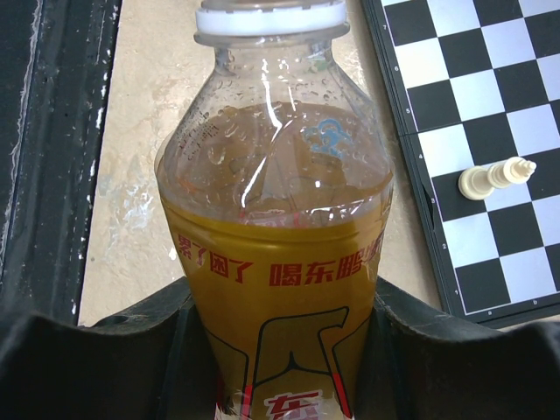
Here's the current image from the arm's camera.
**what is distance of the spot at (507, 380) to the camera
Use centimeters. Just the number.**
3.9

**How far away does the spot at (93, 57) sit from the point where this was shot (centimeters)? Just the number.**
28.9

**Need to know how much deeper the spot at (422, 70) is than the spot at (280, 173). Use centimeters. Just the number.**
20.2

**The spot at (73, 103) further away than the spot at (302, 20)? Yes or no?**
yes

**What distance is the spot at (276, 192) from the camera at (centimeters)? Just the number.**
6.6

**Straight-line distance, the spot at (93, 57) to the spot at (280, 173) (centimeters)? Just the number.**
30.4

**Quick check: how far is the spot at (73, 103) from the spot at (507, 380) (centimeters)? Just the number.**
33.9

